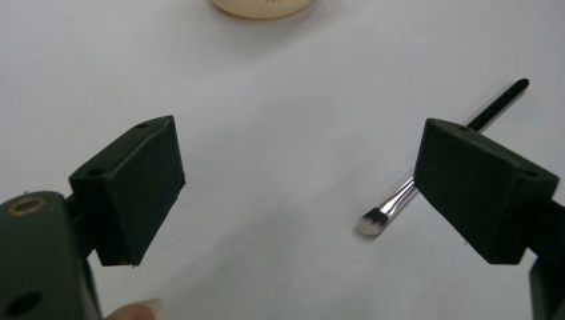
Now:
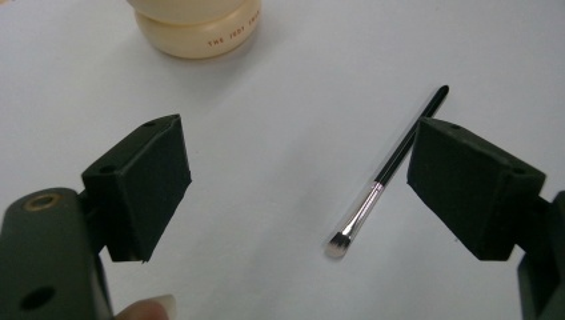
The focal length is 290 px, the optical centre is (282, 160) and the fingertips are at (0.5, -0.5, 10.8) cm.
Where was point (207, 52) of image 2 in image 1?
[263, 11]
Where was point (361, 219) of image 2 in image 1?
[406, 197]
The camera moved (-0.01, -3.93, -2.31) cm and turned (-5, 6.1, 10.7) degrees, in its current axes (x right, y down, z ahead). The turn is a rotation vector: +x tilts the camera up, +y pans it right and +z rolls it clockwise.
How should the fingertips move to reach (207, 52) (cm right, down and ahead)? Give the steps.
Match in image 1: (263, 11)
Lens distortion: small
Without the rotation = (263, 11) rotated by (5, -6.1, -10.7) degrees = (198, -16)
Parallax in y = -16 - 52 = -68 px
Pixels from centre = -16 - 160 = -176 px
Depth = (focal length * move down - pixels from centre * move ahead) / parallax = (290 * (-3.93) - (-176) * (-2.31)) / (-68) = (-1139.7 - 406.56) / (-68) = -1546.26 / (-68) = 22.7 cm
Right of the camera = (x - centre x) * depth / focal length = (207 - 282) * 22.7 / 290 = -5.9 cm
Down from the camera = (y - centre y) * depth / focal length = (52 - 160) * 22.7 / 290 = -8.5 cm
From the fingertips = (right, down, depth) - fingertips = (-5.9, -8.5, 22.7) - (0.5, -0.5, 10.8) = (-6.4, -8.0, 11.9) cm
Would closing now pinch that exact spot? no
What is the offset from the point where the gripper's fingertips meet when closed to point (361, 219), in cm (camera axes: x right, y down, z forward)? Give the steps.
Match in image 1: (406, 197)
Lens distortion: small
Without the rotation = (406, 197) rotated by (5, -6.1, -10.7) degrees = (373, 151)
Parallax in y = 151 - 219 = -68 px
Pixels from centre = 151 - 160 = -9 px
Depth = (focal length * move down - pixels from centre * move ahead) / parallax = (290 * (-3.93) - (-9) * (-2.31)) / (-68) = (-1139.7 - 20.79) / (-68) = -1160.49 / (-68) = 17.1 cm
Right of the camera = (x - centre x) * depth / focal length = (361 - 282) * 17.1 / 290 = 4.7 cm
Down from the camera = (y - centre y) * depth / focal length = (219 - 160) * 17.1 / 290 = 3.5 cm
From the fingertips = (right, down, depth) - fingertips = (4.7, 3.5, 17.1) - (0.5, -0.5, 10.8) = (4.2, 4.0, 6.3) cm
Would closing now pinch that exact spot? no
